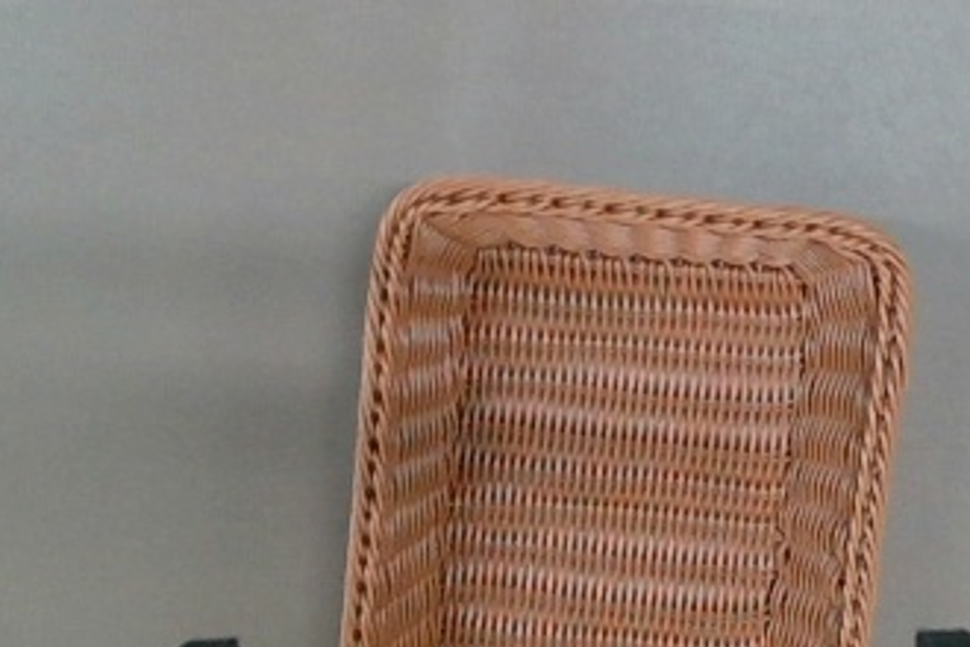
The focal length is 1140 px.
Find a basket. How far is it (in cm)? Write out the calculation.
Location: (633, 395)
Edge pixels: (351, 527), (873, 573)
Size in pixels = sqrt((873 - 351)**2 + (573 - 527)**2) = 524 px
Real size ~ 24.0 cm
Depth = focal length * real size / size in pixels = 1140 * 24.0 / 524 = 52.2 cm
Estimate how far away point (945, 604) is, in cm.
58.0
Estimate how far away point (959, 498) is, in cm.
57.7
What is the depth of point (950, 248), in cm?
56.8
